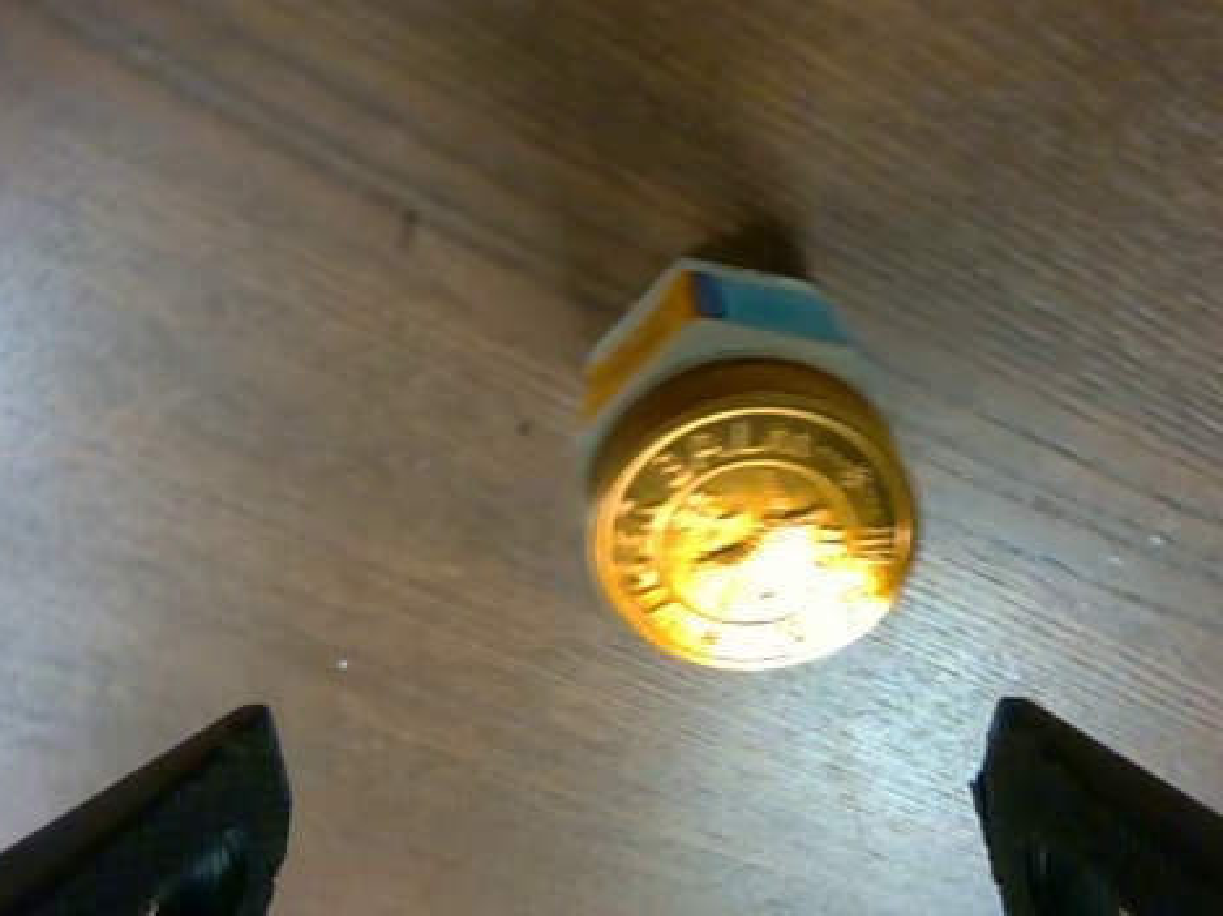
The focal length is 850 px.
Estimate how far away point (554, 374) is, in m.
0.143
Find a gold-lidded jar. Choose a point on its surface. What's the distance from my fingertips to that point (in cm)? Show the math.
Where the fingertips would meet: at (633, 749), depth ≈ 9.5 cm
Gold-lidded jar: at (752, 510), depth ≈ 9.4 cm
Ahead = object depth - fingertip depth = 9.4 - 9.5 = -0.1 cm
Right of the fingertips ≈ 1.3 cm
Down from the fingertips ≈ -2.7 cm
Total distance = sqrt(ahead^2 + right^2 + down^2) = sqrt((-0.1)^2 + 1.3^2 + (-2.7)^2) = 3.0 cm
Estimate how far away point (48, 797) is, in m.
0.192
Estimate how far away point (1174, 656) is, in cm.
17.1
